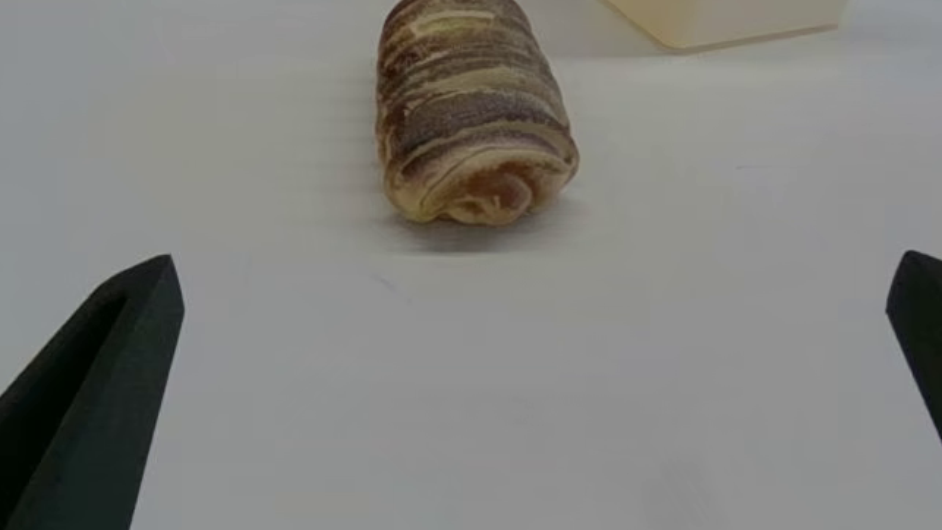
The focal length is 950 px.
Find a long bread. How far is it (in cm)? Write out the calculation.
Location: (472, 106)
Edges: (375, 104), (564, 104)
Span in the image = 564 - 375 = 189 px
True span ≈ 6.9 cm
Depth = focal length · true span / span in the image = 950 · 6.9 / 189 = 34.7 cm
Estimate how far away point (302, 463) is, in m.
0.257
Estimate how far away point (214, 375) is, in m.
0.281
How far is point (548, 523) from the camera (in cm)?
24.3
